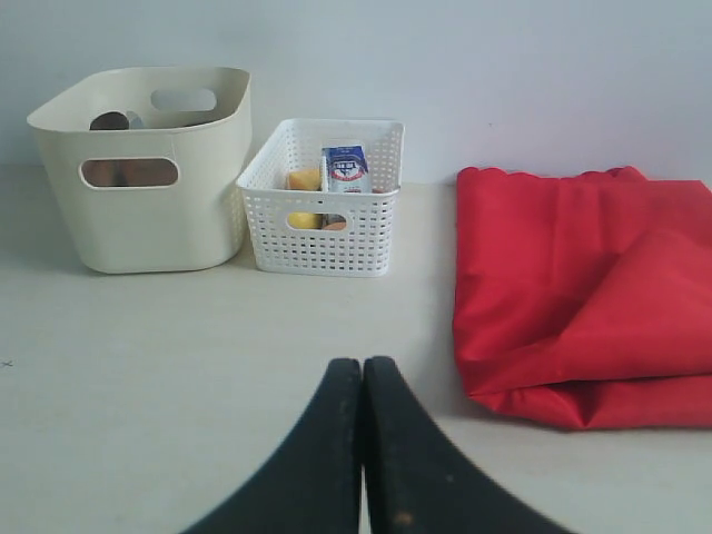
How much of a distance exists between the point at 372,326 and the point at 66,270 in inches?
11.97

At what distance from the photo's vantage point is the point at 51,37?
673 millimetres

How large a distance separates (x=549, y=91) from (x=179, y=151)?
41.7cm

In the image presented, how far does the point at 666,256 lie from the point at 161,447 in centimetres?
39.2

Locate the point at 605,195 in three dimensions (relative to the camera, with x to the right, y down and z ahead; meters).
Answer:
(0.279, -0.056, 0.610)

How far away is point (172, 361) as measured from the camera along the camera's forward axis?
1.360 feet

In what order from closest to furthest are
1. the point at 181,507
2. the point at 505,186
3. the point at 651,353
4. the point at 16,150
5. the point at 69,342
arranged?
the point at 181,507
the point at 651,353
the point at 69,342
the point at 505,186
the point at 16,150

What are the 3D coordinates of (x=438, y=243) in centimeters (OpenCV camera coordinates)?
(9.0, -0.3, 57.5)

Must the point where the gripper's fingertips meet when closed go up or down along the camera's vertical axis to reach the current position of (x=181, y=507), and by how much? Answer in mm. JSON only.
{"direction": "down", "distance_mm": 114}

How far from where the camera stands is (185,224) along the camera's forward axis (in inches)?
19.44

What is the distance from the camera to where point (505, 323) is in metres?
0.42

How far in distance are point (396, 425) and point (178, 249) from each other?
454 millimetres

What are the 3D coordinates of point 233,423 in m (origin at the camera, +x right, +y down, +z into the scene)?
(-0.079, 0.117, 0.363)

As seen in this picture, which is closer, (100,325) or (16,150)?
(100,325)

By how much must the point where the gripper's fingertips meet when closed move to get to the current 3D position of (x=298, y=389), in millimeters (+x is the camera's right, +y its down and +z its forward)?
(-40, 68, 268)

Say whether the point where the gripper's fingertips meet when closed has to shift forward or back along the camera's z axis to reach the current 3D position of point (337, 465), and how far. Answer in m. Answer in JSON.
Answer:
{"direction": "back", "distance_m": 0.044}

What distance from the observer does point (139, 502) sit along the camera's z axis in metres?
0.32

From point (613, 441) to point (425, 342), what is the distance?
14.4 centimetres

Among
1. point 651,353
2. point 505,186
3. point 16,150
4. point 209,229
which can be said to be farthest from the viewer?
point 16,150

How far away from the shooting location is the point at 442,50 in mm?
619

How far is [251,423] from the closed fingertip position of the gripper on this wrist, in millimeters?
266

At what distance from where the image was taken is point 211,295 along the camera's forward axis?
490mm

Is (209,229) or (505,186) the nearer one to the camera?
(209,229)

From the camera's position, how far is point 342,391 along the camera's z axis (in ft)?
0.32

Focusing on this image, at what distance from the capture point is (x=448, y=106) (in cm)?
65.2

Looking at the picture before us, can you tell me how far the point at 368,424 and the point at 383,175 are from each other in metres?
0.59

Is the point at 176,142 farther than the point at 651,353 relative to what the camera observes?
Yes
